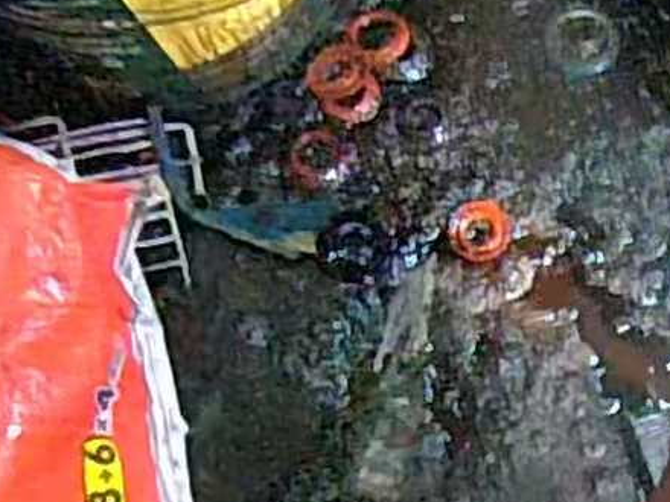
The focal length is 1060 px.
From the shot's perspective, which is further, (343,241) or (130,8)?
(343,241)

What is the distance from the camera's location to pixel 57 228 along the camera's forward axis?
0.65 meters

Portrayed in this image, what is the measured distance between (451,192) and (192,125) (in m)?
0.21

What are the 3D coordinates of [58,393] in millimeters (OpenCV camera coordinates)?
(-142, 76, 628)

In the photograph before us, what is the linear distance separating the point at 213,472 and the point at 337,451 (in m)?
0.08

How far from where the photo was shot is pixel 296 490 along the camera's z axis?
777 millimetres

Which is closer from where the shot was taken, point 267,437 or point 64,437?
point 64,437

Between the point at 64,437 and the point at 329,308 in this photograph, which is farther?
the point at 329,308

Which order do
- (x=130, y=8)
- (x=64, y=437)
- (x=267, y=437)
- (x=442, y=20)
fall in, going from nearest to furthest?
(x=64, y=437), (x=130, y=8), (x=267, y=437), (x=442, y=20)

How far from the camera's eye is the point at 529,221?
827 millimetres

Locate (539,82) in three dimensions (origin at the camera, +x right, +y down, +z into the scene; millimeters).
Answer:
(167, -139, 858)

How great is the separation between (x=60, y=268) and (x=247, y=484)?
0.22 meters

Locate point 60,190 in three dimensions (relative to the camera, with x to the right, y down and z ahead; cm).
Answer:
(-15.1, -3.5, 66.1)

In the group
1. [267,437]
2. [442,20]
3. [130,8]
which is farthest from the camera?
[442,20]

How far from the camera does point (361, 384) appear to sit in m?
0.80

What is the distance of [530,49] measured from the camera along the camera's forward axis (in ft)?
2.85

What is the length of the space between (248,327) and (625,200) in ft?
1.00

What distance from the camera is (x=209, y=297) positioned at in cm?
83.6

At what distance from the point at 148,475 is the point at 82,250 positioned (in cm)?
13.6

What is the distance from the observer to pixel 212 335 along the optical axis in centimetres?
82.4

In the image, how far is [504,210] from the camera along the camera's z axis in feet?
2.73

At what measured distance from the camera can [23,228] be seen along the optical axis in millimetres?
639

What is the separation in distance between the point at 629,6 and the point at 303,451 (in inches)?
17.28
